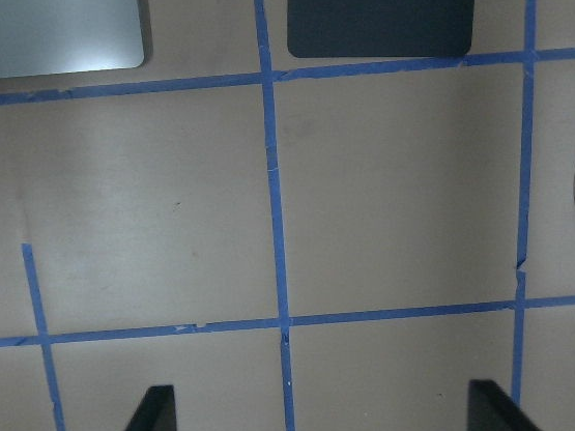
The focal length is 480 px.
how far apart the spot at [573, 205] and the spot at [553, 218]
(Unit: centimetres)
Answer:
Close to 2.2 centimetres.
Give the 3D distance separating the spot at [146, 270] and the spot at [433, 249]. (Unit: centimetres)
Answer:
That's roughly 28.6 centimetres.
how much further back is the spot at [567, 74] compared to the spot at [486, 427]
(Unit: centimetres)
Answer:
Depth difference is 30.9 centimetres.
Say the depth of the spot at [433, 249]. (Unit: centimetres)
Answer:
Roughly 47.5 centimetres.
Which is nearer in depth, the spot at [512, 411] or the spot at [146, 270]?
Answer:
The spot at [512, 411] is the nearer one.
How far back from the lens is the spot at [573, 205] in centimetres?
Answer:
Estimated at 46.7 centimetres.
